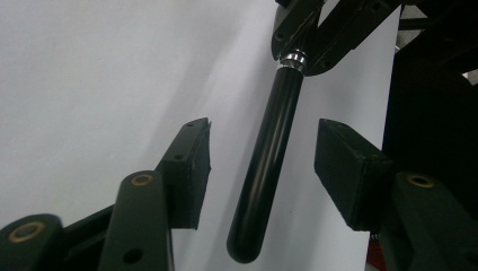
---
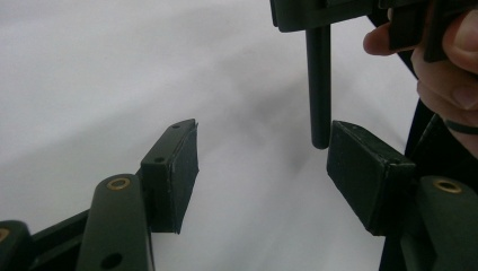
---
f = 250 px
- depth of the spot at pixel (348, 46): 12.6 inches
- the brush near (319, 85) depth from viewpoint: 5.2 inches
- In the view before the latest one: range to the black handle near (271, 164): 3.4 inches
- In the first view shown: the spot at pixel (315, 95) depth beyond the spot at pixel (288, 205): 1.0 inches
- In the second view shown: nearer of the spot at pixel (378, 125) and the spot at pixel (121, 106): the spot at pixel (121, 106)
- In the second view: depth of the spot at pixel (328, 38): 4.7 inches
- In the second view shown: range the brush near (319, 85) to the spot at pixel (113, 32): 5.1 inches
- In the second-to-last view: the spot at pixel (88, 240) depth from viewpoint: 2.4 inches
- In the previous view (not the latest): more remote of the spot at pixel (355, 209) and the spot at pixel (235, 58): the spot at pixel (235, 58)
